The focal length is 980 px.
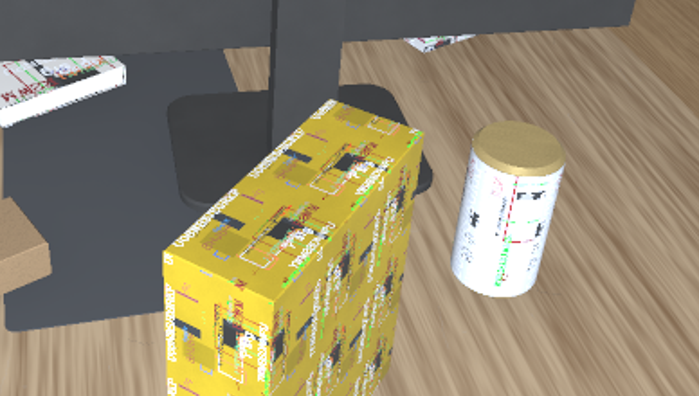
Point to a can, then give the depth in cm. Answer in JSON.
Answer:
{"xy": [507, 207], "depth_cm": 69.7}

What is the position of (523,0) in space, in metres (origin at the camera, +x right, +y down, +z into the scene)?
(0.149, -0.170, 0.840)

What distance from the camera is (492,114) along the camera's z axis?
37.63 inches

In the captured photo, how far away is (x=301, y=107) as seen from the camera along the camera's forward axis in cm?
82.1

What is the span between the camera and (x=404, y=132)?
0.564 m

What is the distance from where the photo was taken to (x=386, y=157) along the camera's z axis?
21.36 inches

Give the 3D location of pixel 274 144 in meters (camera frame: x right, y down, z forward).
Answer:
(-0.064, -0.046, 0.839)

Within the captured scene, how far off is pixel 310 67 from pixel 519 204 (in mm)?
214

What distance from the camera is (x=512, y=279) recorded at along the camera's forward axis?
739 mm

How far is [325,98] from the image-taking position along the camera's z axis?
2.694 ft

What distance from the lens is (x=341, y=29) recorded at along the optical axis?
2.569ft

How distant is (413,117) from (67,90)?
33.0 centimetres

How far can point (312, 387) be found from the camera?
0.545 m
